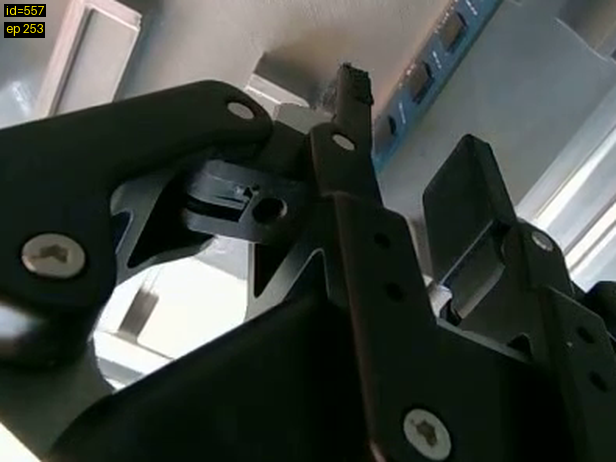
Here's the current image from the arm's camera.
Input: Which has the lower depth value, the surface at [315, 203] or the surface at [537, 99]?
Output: The surface at [315, 203]
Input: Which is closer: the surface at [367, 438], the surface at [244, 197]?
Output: The surface at [367, 438]
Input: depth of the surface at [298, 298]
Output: 8.7 cm
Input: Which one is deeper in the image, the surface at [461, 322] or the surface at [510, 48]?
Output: The surface at [510, 48]
